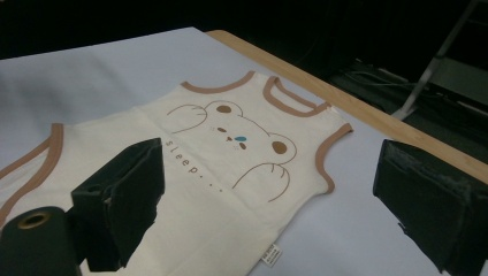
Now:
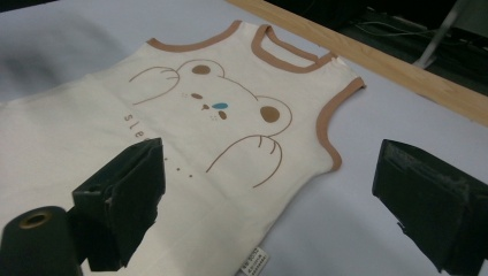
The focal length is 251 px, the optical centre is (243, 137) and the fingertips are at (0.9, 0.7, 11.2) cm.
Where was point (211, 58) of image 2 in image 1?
[231, 100]
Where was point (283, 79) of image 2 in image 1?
[289, 121]
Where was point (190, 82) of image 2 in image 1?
[216, 118]
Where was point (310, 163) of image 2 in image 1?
[310, 186]
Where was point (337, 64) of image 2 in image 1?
[331, 112]
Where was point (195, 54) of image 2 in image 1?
[218, 96]
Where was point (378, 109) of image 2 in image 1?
[362, 149]
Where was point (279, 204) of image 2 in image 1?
[288, 214]
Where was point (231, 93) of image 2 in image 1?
[249, 129]
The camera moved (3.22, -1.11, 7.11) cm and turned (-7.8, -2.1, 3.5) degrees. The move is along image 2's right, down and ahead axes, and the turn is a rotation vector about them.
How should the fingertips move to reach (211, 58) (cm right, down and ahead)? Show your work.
In image 1: (231, 100)
Lens distortion: small
With the camera's turn undone = (231, 100) rotated by (7.8, 2.1, -3.5) degrees = (237, 65)
Shift in x = 237 - 211 = 26 px
Pixels from centre = 237 - 243 = -6 px
Depth = (focal length × move right - pixels from centre × move ahead) / shift = (251 × 3.22 - (-6) × 7.11) / 26 = (808.22 - (-42.66)) / 26 = 850.88 / 26 = 32.7 cm
Right of the camera = (x - centre x) × depth / focal length = (211 - 243) × 32.7 / 251 = -4.2 cm
Down from the camera = (y - centre y) × depth / focal length = (58 - 137) × 32.7 / 251 = -10.3 cm
From the fingertips = (right, down, depth) - fingertips = (-4.2, -10.3, 32.7) - (0.9, 0.7, 11.2) = (-5.1, -11.0, 21.5) cm
Would the fingertips close on that exact spot? no
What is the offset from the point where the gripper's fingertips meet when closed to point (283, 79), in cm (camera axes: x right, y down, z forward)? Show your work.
In image 1: (289, 121)
Lens distortion: small
With the camera's turn undone = (289, 121) rotated by (7.8, 2.1, -3.5) degrees = (297, 83)
Shift in x = 297 - 283 = 14 px
Pixels from centre = 297 - 243 = 54 px
Depth = (focal length × move right - pixels from centre × move ahead) / shift = (251 × 3.22 - 54 × 7.11) / 14 = (808.22 - 383.94) / 14 = 424.28 / 14 = 30.3 cm
Right of the camera = (x - centre x) × depth / focal length = (283 - 243) × 30.3 / 251 = 4.8 cm
Down from the camera = (y - centre y) × depth / focal length = (79 - 137) × 30.3 / 251 = -7.0 cm
From the fingertips = (right, down, depth) - fingertips = (4.8, -7.0, 30.3) - (0.9, 0.7, 11.2) = (3.9, -7.7, 19.1) cm
Would the fingertips close on that exact spot? no
